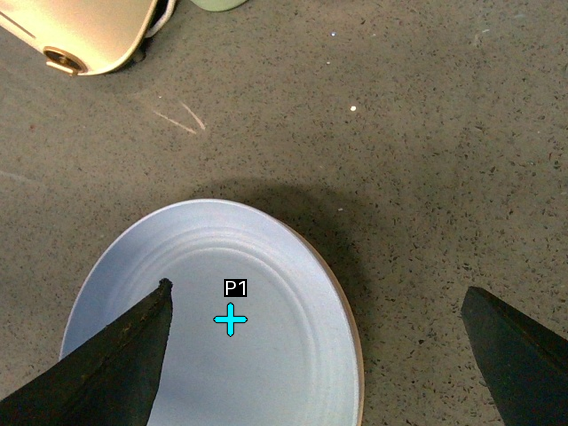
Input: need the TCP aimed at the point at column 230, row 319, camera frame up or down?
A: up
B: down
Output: B
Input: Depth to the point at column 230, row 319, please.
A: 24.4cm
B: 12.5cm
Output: A
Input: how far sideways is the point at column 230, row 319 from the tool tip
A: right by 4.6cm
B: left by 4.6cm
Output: B
